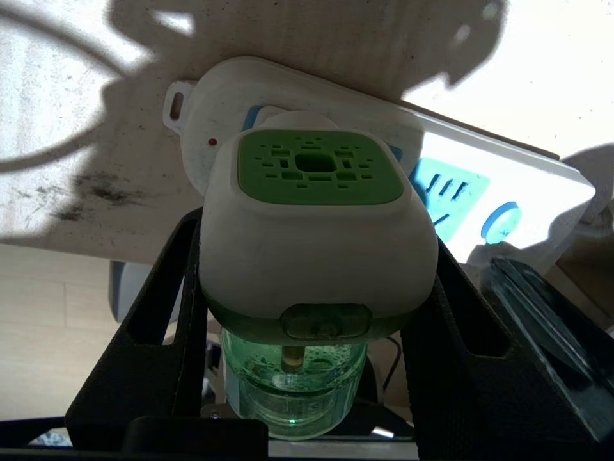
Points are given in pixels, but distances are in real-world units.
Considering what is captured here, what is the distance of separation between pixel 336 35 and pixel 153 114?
0.074 meters

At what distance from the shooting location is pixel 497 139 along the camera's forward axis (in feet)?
0.615

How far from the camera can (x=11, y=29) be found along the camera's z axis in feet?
0.426

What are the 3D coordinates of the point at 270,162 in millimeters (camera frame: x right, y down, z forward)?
(-9, -16, 98)

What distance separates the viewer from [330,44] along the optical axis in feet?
0.499

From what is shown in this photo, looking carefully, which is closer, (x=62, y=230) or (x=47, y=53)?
(x=47, y=53)

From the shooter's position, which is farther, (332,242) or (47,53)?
(47,53)

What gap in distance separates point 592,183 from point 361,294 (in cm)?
17.5

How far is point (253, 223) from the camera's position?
0.278ft

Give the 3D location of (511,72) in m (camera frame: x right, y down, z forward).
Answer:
(0.079, -0.061, 0.170)

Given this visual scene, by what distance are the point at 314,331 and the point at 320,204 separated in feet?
0.090

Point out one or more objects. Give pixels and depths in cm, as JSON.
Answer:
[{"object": "power strip", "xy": [517, 173], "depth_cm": 18.6}]

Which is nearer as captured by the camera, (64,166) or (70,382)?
(64,166)

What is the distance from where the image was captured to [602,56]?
0.172m

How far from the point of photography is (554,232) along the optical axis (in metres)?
0.215

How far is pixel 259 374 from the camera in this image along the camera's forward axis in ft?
0.373

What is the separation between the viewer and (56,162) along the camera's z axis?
0.520 feet
